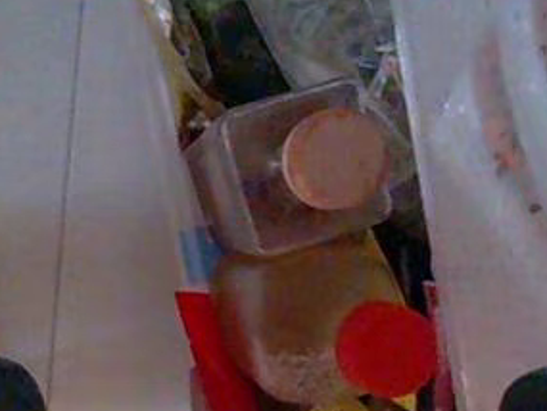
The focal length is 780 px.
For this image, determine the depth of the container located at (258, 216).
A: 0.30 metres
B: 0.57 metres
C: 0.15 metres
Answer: A
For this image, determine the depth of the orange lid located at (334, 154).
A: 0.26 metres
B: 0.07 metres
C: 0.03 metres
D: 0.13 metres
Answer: A
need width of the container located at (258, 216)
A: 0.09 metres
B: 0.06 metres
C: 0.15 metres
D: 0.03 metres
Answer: B
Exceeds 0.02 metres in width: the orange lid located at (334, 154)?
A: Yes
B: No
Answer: A
